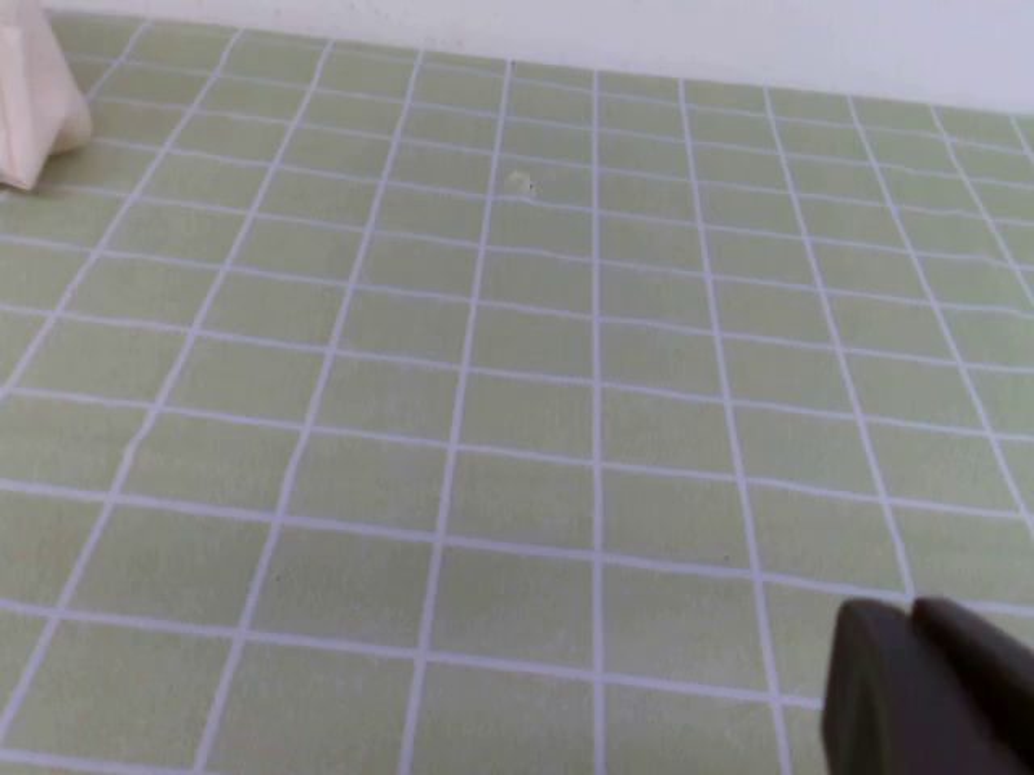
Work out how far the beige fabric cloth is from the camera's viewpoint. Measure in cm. It's roughly 38.2 centimetres from the lens.
